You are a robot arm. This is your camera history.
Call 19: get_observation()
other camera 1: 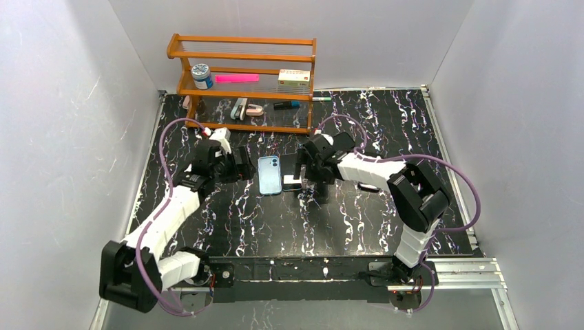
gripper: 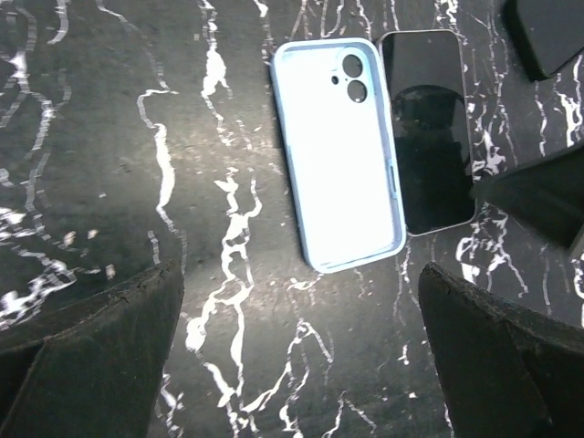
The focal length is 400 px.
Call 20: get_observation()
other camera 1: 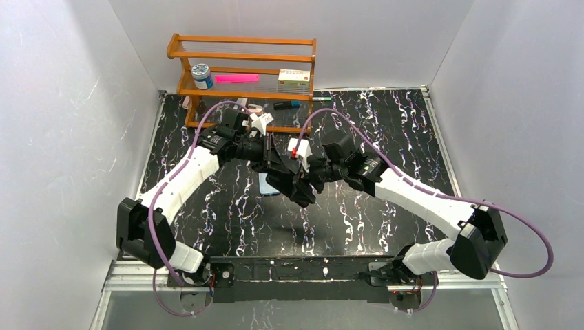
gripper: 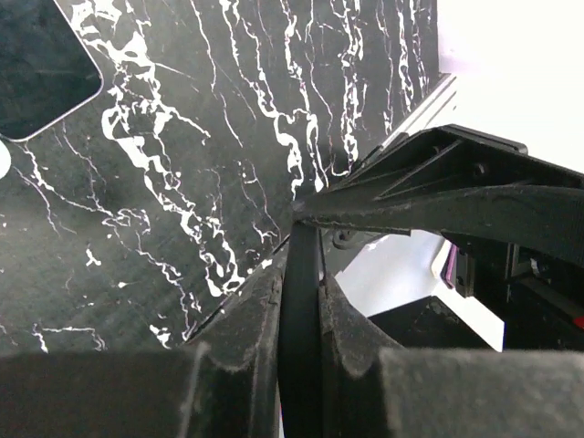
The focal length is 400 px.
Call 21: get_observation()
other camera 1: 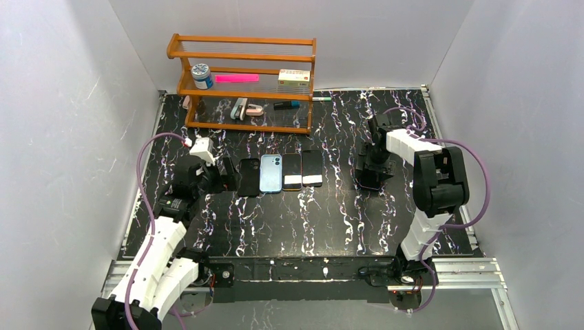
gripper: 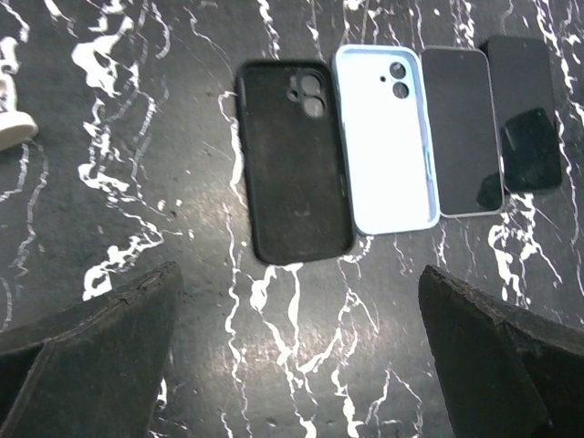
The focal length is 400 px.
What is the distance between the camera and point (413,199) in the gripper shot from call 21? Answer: about 318 mm
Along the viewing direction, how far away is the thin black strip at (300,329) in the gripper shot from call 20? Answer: about 94 mm
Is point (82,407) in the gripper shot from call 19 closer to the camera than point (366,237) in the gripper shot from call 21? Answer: yes
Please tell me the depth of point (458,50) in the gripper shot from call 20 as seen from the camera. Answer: about 665 mm
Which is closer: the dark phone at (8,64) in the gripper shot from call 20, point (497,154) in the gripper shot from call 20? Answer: point (497,154) in the gripper shot from call 20
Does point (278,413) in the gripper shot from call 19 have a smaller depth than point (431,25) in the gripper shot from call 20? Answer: yes
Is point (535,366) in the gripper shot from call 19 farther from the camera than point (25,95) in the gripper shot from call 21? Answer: no
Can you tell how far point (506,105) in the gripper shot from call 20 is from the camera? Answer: about 677 mm
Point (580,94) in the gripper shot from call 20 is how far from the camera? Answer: about 592 mm
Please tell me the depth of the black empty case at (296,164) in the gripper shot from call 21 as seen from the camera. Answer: about 297 mm
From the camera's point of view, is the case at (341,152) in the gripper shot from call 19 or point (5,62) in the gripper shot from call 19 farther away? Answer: the case at (341,152) in the gripper shot from call 19
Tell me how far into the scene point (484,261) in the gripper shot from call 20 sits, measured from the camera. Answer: about 175 mm
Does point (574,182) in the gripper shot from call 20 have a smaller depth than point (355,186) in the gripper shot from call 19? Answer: yes
